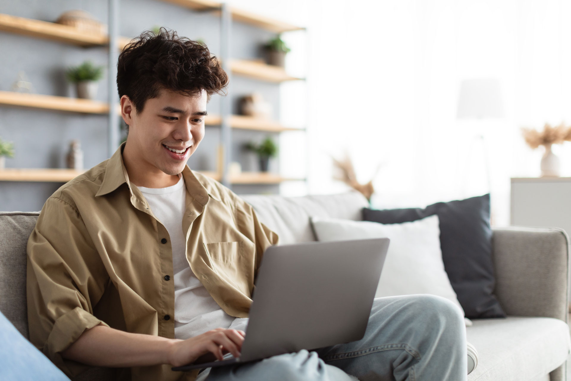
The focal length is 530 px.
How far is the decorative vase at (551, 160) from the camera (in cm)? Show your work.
Endpoints: (549, 144), (549, 177)
Physical span: about 20.6 cm
Span in pixels = 177 - 144 = 33 px
Depth = focal length * physical span / span in pixels = 530 * 20.6 / 33 = 330.8 cm
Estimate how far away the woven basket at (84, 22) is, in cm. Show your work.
Endpoints: (57, 18), (107, 33)
Physical span: about 32.2 cm
Span in pixels = sqrt((107 - 57)^2 + (33 - 18)^2) = 52 px
Depth = focal length * physical span / span in pixels = 530 * 32.2 / 52 = 328.2 cm
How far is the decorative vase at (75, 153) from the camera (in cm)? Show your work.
Endpoints: (74, 139), (74, 169)
Physical span: about 18.6 cm
Span in pixels = 169 - 139 = 30 px
Depth = focal length * physical span / span in pixels = 530 * 18.6 / 30 = 328.6 cm
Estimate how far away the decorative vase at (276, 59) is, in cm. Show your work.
Endpoints: (267, 54), (286, 54)
Physical span: about 17.1 cm
Span in pixels = 286 - 267 = 19 px
Depth = focal length * physical span / span in pixels = 530 * 17.1 / 19 = 477.0 cm
